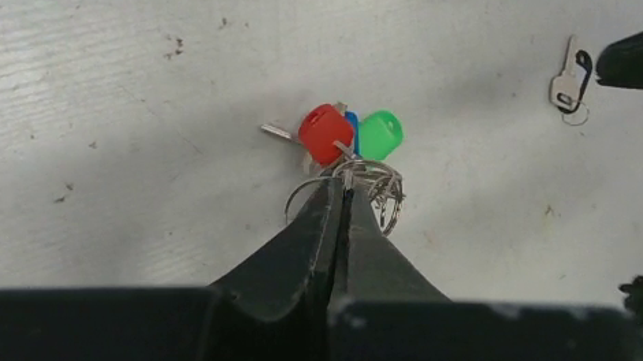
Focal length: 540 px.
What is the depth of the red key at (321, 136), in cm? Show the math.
Real size ≈ 2.5 cm
Endpoints: (308, 151), (342, 116)
Size in the image = √((342 − 308)² + (151 − 116)²) = 49 px
Distance = focal length × real size / size in the image = 540 × 2.5 / 49 = 27.6 cm
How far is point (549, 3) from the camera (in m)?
0.365
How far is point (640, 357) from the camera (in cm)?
3.1
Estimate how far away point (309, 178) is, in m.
0.280
